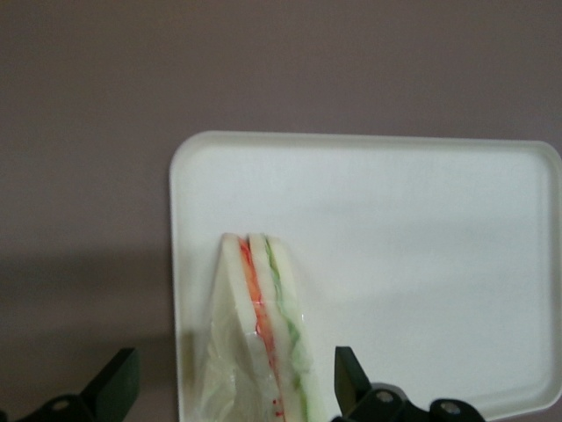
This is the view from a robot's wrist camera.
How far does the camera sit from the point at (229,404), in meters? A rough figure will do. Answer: Maybe 0.22 meters.
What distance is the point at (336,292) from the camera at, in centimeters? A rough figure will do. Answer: The point at (336,292) sits about 28 centimeters away.
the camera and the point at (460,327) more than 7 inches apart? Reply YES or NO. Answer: YES.
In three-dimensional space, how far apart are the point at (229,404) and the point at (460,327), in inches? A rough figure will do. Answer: roughly 9 inches
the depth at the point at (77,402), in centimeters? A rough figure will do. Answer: 10 centimeters, roughly.
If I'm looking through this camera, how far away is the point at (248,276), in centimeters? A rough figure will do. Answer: That's 25 centimeters.
